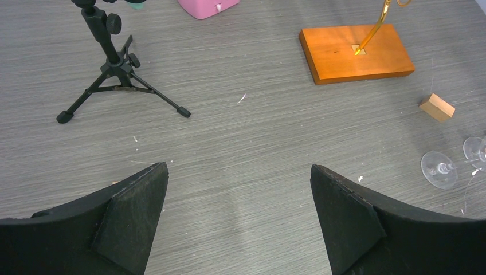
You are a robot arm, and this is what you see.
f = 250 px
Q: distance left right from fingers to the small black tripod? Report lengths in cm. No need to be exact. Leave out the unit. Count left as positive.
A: 15
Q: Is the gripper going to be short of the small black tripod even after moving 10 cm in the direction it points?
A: yes
